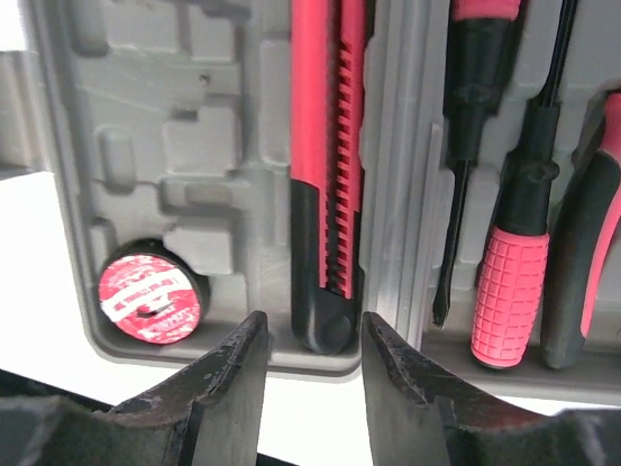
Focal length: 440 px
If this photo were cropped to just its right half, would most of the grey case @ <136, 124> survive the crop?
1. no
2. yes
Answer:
1
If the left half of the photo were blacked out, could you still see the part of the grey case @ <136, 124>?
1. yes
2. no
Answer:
2
